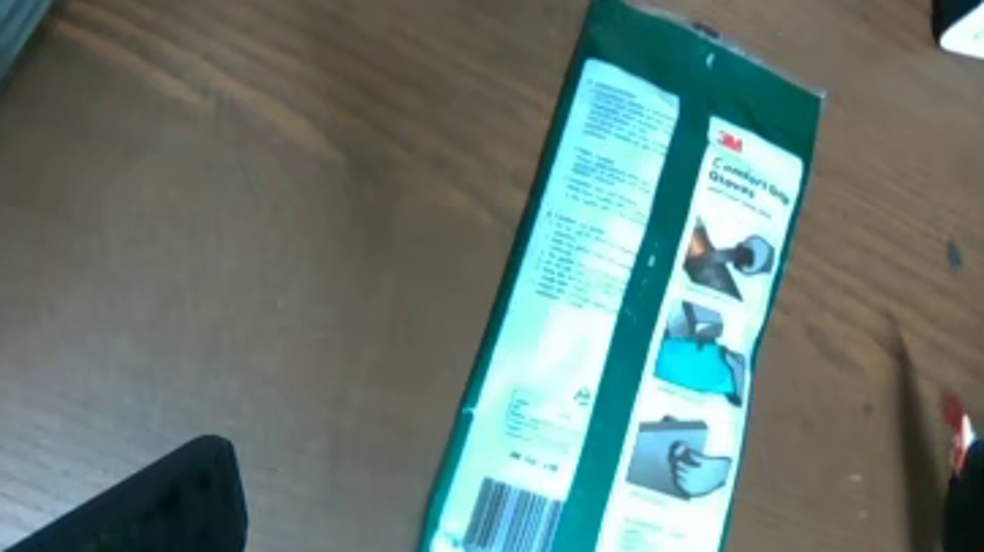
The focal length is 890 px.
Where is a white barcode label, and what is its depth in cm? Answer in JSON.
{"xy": [512, 528], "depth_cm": 36.6}
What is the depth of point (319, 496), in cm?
35.2
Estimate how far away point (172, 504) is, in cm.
8.2
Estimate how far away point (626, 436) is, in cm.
39.0
